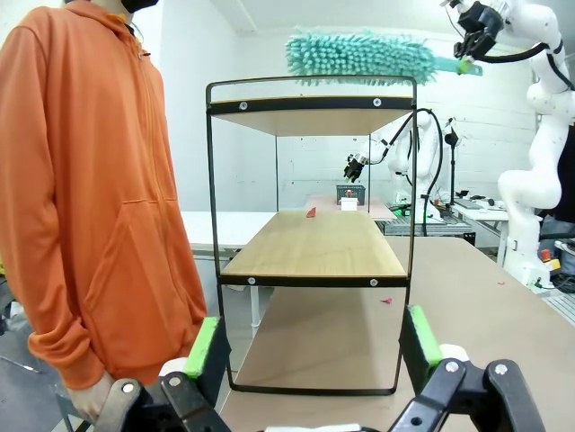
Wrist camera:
Query: I want to know how far pixel [330, 175] is from the camera.
Result: I'd say 3.55 meters.
Query: I want to know how far pixel [128, 419] is from the camera.
Result: I'd say 0.07 meters.
Query: I want to know how far pixel [182, 101] is from the camera.
Result: I'd say 2.09 meters.
Query: I want to know how far pixel [420, 341] is from the camera.
Result: I'd say 0.11 meters.
Query: I want to know how far pixel [528, 121] is from the camera.
Result: I'd say 3.17 meters.
